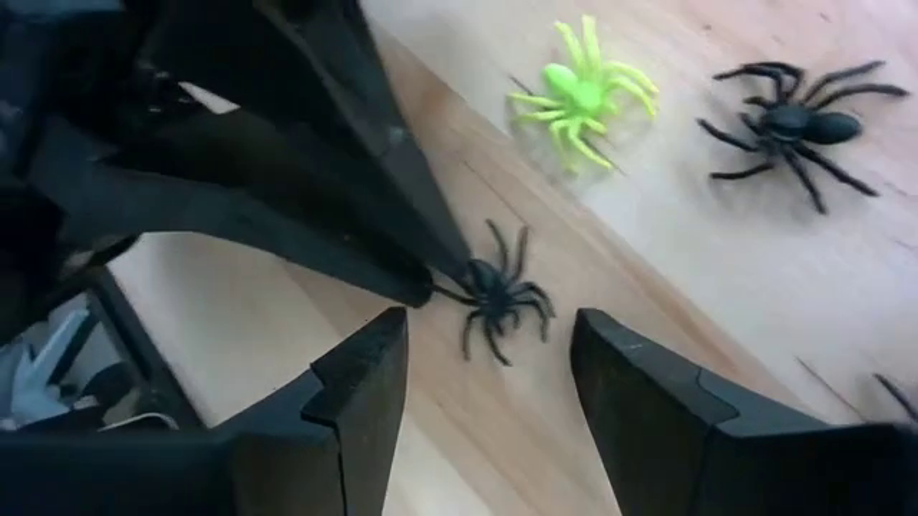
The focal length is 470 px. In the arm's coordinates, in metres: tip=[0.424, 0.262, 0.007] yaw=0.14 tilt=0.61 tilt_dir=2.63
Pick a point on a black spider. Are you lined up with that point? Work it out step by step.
Black spider: pixel (501, 293)
Where the gripper would land, going straight down: (511, 330)
Gap right in the picture ~ -0.003 m
Gap up in the picture ~ 0.009 m
Picture right, in the arm's axes = (cos(yaw), sin(yaw)) = (cos(0.14), sin(0.14)) = (0.990, 0.140)
Picture up, in the arm's axes = (-sin(yaw), cos(yaw)) = (-0.140, 0.990)
Move = gap right * picture right + gap up * picture up = -0.003 * (0.990, 0.140) + 0.009 * (-0.140, 0.990) = (-0.004, 0.008) m
Target = tip + move = (0.424, 0.262) + (-0.004, 0.008) = (0.420, 0.270) m
Distance to move = sqrt((-0.004)**2 + 0.008**2) = 0.009 m
Lined up (within 0.02 m)? 0.009 < 0.02, so yes
